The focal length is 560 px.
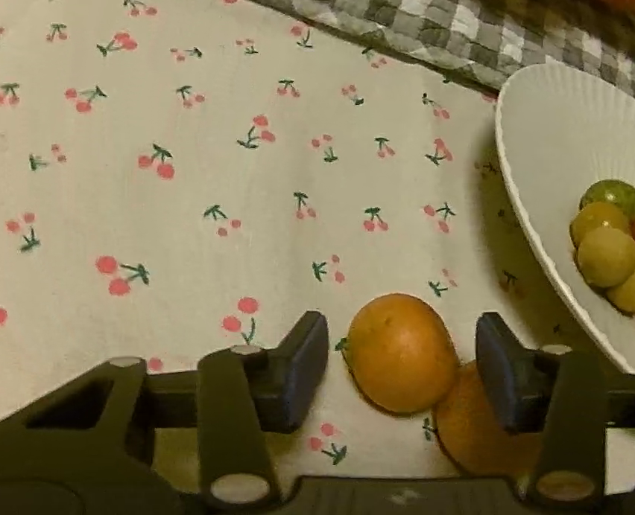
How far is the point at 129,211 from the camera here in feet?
0.583

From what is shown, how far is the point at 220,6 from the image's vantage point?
0.802 feet

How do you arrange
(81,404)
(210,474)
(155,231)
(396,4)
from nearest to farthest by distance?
(210,474)
(81,404)
(155,231)
(396,4)

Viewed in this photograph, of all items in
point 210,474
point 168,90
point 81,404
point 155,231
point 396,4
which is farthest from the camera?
point 396,4

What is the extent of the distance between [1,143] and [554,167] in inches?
9.50

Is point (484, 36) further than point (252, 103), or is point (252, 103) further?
point (484, 36)

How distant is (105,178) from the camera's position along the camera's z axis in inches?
7.10

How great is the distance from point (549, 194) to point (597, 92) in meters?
0.096

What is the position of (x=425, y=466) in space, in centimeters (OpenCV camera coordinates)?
(3.2, 6.7, 16.6)

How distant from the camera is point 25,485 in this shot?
0.203ft

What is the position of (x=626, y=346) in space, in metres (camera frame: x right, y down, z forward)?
(0.125, 0.040, 0.201)

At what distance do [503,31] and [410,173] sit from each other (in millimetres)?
118

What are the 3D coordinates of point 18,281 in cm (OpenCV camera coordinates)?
(-9.1, 0.9, 15.1)

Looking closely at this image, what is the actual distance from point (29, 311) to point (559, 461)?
143mm

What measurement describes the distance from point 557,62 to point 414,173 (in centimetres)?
13.8

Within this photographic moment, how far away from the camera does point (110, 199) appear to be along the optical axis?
177 millimetres

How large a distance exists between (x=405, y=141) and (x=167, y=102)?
0.349 feet

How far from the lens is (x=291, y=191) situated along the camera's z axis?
8.05 inches

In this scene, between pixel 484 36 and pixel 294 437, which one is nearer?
pixel 294 437

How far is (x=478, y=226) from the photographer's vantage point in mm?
232

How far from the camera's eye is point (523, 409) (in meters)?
0.102

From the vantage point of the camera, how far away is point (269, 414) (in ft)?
0.354

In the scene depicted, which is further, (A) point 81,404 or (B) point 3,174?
(B) point 3,174
